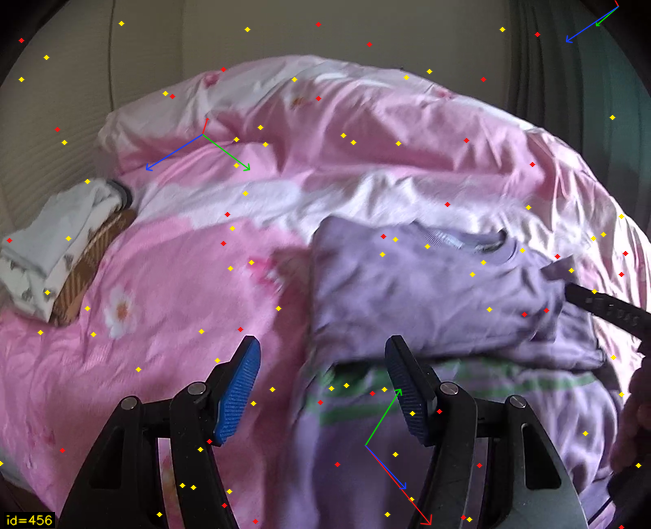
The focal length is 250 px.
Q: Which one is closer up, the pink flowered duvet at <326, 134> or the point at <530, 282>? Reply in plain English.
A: Between the point at <530, 282> and the pink flowered duvet at <326, 134>, the nearer to the camera turns out to be the point at <530, 282>.
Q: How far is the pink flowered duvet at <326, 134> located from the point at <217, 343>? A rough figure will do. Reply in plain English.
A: The real-world distance between the pink flowered duvet at <326, 134> and the point at <217, 343> is approximately 38 centimeters.
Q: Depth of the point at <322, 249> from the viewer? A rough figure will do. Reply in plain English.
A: The photo places the point at <322, 249> at a depth of 22 centimeters.
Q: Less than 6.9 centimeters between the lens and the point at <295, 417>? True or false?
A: false
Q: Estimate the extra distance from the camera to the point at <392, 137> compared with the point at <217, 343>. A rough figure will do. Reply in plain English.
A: The range offset of the point at <392, 137> beyond the point at <217, 343> is 19 centimeters.
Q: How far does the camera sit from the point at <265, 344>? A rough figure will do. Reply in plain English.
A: The distance between the camera and the point at <265, 344> comes out to 18 centimeters.
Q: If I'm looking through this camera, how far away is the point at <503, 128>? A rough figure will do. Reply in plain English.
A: Looking through the camera, the point at <503, 128> is about 33 centimeters away.
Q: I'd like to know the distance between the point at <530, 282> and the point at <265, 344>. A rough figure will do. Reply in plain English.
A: Going straight from the point at <530, 282> to the point at <265, 344> covers 30 centimeters.
